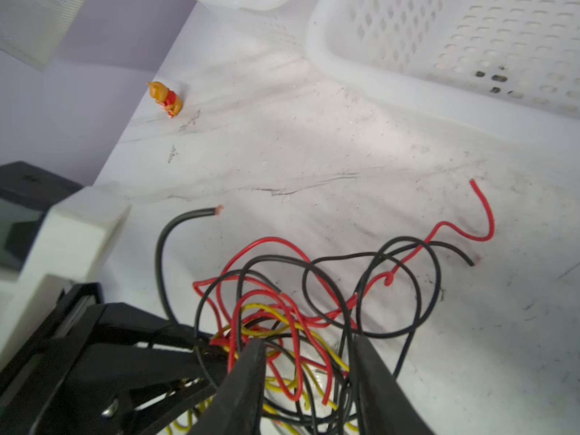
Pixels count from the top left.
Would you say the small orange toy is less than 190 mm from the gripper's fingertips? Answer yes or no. no
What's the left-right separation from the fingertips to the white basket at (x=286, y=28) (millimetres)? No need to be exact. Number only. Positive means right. -14
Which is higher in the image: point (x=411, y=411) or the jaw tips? the jaw tips
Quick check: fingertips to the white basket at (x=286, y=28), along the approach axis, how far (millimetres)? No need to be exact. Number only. 215
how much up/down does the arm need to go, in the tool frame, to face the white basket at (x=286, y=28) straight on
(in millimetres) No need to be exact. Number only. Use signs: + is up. 128
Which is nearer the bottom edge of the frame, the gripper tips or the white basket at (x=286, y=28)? the gripper tips
